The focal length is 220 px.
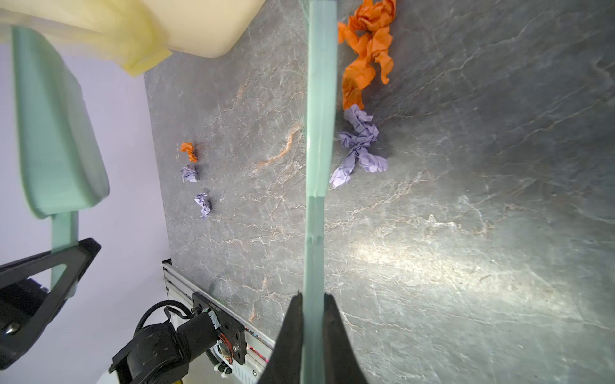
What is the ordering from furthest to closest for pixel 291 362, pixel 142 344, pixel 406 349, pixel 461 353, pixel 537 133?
pixel 142 344 > pixel 406 349 > pixel 461 353 > pixel 537 133 > pixel 291 362

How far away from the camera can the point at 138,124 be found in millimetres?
578

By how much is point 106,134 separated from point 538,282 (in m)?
0.79

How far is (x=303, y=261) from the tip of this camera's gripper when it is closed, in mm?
173

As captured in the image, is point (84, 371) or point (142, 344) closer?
point (142, 344)

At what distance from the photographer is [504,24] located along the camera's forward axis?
128 millimetres

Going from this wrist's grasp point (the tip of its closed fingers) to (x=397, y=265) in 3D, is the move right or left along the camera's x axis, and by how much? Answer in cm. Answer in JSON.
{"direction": "right", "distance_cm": 7.7}

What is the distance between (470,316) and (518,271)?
1.80 inches

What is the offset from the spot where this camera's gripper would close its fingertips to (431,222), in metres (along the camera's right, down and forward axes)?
(0.094, -0.023, 0.073)

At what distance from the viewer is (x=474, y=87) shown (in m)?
0.14

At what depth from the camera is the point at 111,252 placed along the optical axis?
0.57 metres

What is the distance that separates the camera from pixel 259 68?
0.27 metres

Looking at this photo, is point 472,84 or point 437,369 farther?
point 437,369

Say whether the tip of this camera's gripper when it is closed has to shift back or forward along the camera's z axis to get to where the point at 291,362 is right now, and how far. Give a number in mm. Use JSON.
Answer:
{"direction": "back", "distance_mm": 33}

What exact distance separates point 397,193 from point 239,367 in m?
0.44

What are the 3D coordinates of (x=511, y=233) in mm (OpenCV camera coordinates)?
(128, 29, 138)

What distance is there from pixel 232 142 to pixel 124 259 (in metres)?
0.54

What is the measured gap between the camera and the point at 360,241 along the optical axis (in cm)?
20.8

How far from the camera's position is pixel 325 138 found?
78 millimetres

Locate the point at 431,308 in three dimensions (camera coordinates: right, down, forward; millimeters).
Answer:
(98, 94, 175)

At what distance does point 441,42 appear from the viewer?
14.8cm

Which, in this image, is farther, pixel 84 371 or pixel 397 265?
pixel 84 371

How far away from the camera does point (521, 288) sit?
13.8cm

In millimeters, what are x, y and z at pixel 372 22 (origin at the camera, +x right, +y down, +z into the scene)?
(47, -117, 166)

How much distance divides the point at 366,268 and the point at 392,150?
0.11m

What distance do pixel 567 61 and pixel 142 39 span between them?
325mm

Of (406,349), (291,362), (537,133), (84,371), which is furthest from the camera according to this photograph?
(84,371)
